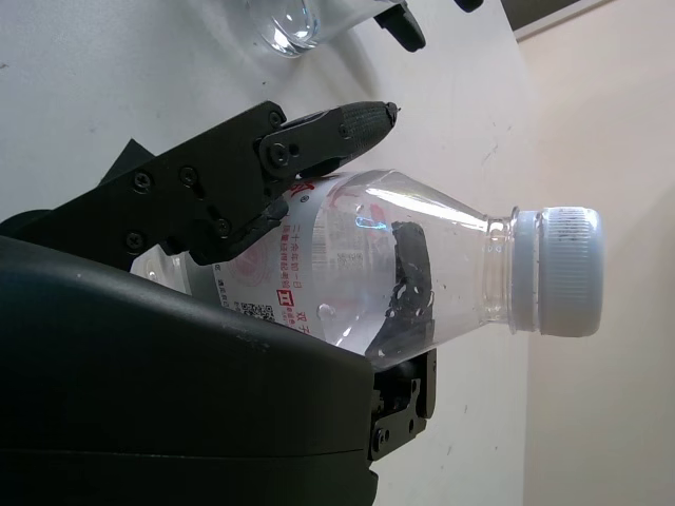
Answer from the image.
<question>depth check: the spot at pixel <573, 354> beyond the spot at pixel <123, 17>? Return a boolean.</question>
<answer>true</answer>
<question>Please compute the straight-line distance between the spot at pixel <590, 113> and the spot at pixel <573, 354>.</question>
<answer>45.0 centimeters</answer>
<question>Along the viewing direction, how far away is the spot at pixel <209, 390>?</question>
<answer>5.9 centimeters, roughly.</answer>
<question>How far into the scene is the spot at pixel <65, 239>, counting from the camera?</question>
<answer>Looks like 6.7 centimeters.</answer>
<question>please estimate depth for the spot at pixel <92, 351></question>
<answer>The spot at pixel <92, 351> sits about 5.0 centimeters away.</answer>
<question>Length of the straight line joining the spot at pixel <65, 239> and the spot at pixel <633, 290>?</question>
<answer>Around 82.2 centimeters.</answer>
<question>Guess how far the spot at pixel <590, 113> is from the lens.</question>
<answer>The spot at pixel <590, 113> sits about 77.5 centimeters away.</answer>
